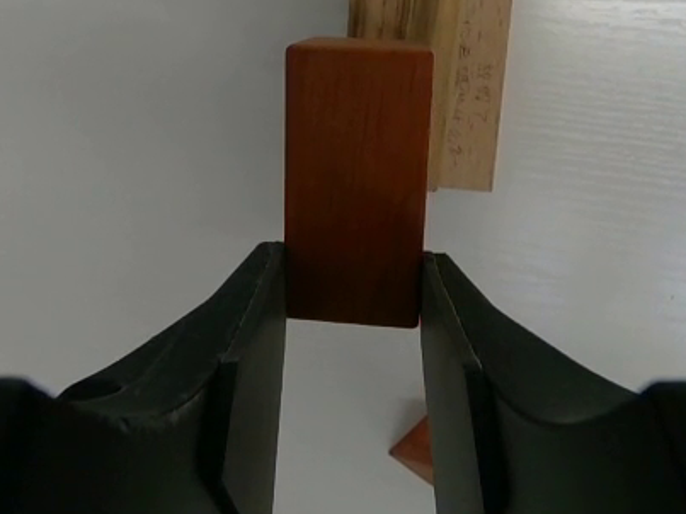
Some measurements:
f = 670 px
The real width of the block seen at 356,92 is roughly 2.9 cm.
The camera is separated from the block seen at 356,92 by 13.3 cm.
Along its longest axis, the block seen at 356,92 measures 6.0 cm.
